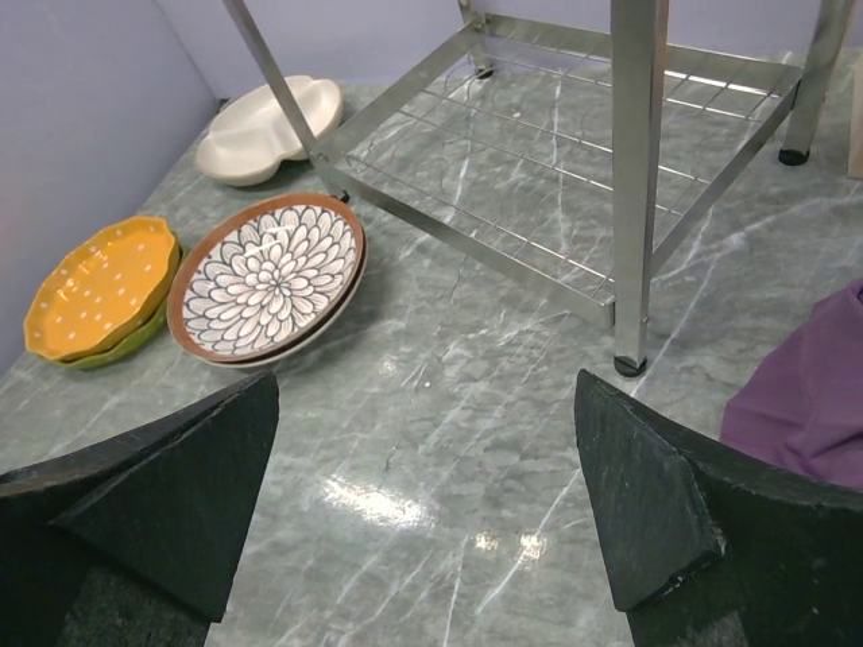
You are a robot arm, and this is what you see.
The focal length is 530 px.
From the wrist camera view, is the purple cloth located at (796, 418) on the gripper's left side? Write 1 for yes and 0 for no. 0
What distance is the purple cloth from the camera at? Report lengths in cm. Approx. 32.0 centimetres.
